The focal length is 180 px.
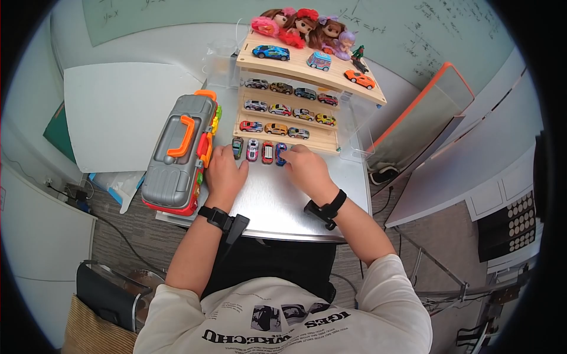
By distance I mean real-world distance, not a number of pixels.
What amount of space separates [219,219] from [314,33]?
0.47 metres

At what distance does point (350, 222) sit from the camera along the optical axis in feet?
1.14

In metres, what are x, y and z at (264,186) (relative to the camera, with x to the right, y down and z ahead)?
(-0.018, 0.025, 0.458)

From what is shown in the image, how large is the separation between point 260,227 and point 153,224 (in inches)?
37.54

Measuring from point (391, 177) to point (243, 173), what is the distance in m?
1.59

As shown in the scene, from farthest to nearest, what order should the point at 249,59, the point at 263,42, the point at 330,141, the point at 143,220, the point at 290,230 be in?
the point at 143,220 → the point at 330,141 → the point at 290,230 → the point at 263,42 → the point at 249,59

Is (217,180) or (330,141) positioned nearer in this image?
(217,180)

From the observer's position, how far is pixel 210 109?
375 millimetres

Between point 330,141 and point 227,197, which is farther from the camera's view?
point 330,141

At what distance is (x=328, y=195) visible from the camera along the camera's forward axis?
35.8 centimetres

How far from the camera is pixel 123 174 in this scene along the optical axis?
3.388 ft

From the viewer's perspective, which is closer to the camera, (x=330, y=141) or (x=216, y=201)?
(x=216, y=201)

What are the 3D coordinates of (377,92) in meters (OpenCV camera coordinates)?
(0.239, -0.194, 0.328)

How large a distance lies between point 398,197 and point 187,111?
1860mm

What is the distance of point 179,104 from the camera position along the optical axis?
352 millimetres

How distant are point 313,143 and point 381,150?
0.94 metres

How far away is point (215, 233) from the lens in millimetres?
345

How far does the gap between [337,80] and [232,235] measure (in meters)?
0.39

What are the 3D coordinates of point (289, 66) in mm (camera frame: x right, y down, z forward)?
(34, -207, 293)

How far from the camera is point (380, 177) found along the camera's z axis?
142.2 cm

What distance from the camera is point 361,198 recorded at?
50.8cm

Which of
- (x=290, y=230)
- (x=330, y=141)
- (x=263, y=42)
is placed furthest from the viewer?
(x=330, y=141)

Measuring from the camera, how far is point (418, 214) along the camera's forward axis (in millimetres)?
1026
